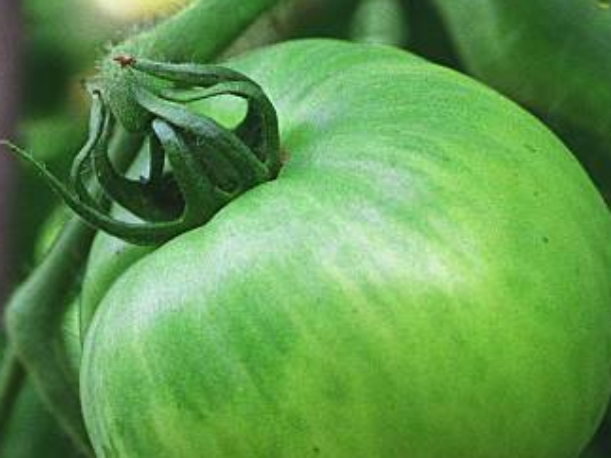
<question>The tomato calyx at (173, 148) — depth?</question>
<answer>Roughly 16.1 inches.</answer>
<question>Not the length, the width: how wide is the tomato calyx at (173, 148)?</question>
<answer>Roughly 1.3 inches.</answer>
